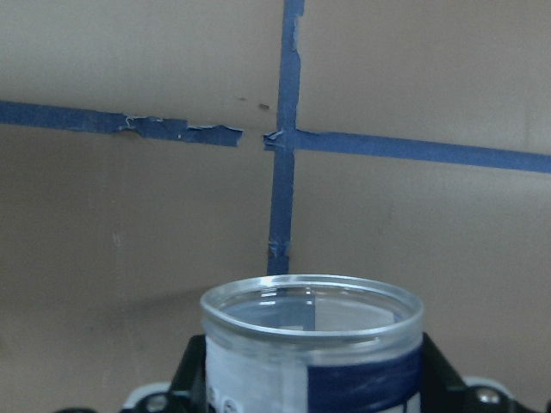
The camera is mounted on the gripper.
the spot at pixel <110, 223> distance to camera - 0.173 m
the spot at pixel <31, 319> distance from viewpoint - 0.166 m
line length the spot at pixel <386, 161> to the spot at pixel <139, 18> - 0.133 m
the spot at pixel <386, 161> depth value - 0.196 m
